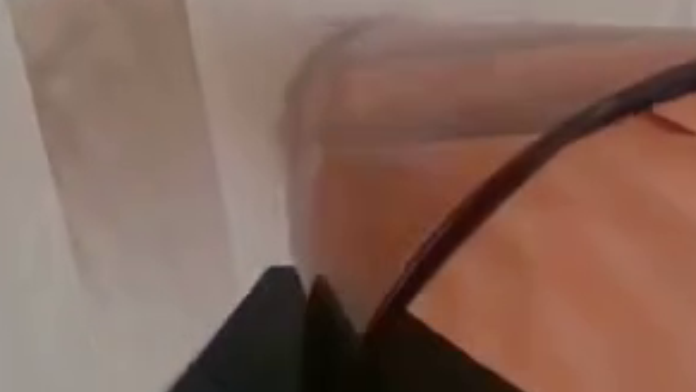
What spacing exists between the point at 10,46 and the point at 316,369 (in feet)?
0.449

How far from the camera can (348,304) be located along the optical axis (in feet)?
0.305

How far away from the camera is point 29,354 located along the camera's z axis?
0.212m

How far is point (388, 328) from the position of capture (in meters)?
0.086

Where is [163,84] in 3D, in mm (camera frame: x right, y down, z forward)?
(-50, -30, 203)

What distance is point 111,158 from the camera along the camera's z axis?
20.5cm

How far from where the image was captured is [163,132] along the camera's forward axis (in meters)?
0.207

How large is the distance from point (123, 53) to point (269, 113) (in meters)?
0.043

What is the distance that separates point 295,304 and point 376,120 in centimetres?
12.6

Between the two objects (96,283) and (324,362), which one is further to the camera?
(96,283)

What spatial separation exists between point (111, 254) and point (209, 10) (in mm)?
73

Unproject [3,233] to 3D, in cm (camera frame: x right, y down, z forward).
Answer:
(-9.5, 1.0, 20.2)

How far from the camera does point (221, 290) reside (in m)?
0.223

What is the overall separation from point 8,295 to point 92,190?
0.128 feet

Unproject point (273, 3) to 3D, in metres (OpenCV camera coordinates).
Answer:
(-0.020, -0.052, 0.206)

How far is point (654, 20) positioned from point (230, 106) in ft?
0.406

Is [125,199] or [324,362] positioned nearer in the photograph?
[324,362]

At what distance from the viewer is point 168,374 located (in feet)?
0.738

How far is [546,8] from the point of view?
0.225m

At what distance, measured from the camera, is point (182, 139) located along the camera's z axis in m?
0.209
